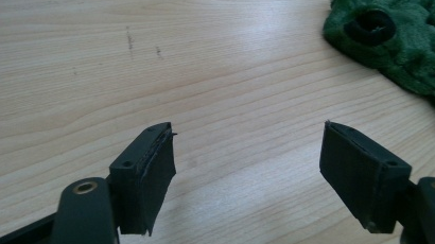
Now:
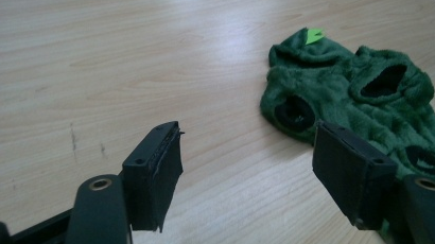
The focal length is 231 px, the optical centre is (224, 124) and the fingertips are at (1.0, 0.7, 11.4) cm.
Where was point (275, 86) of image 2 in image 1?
[342, 9]
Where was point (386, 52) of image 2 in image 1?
out of view
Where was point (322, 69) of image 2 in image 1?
out of view
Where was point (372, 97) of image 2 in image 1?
out of view
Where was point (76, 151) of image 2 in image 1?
[132, 50]
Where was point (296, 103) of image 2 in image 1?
[372, 17]
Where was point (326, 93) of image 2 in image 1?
[403, 16]
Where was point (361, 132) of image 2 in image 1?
out of view
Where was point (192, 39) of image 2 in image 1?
out of view
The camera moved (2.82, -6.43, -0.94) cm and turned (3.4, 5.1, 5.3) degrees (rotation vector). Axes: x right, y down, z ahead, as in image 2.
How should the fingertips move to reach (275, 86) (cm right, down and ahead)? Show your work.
In image 1: (342, 9)
Lens distortion: small
Corrected for the turn = (342, 9) rotated by (-3.4, -5.1, -5.3) degrees = (305, 21)
Shift in y = 21 - 86 = -65 px
Pixels from centre = 21 - 124 = -103 px
Depth = (focal length * move down - pixels from centre * move ahead) / shift = (231 * (-6.43) - (-103) * (-0.94)) / (-65) = (-1485.33 - 96.82) / (-65) = -1582.15 / (-65) = 24.3 cm
Right of the camera = (x - centre x) * depth / focal length = (275 - 224) * 24.3 / 231 = 5.4 cm
Down from the camera = (y - centre y) * depth / focal length = (86 - 124) * 24.3 / 231 = -4.0 cm
Offset = (right, down, depth) - fingertips = (5.4, -4.0, 24.3) - (1.0, 0.7, 11.4) = (4.4, -4.7, 12.9) cm
Between the fingers? no
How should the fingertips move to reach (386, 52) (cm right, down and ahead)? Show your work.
In image 1: out of view, so can't triangulate
Depth ≈ 25.9 cm
Right of the camera ≈ 18.4 cm
Down from the camera ≈ -8.2 cm
Offset = (right, down, depth) - fingertips = (18.4, -8.2, 25.9) - (1.0, 0.7, 11.4) = (17.4, -8.9, 14.5) cm
Between the fingers? no
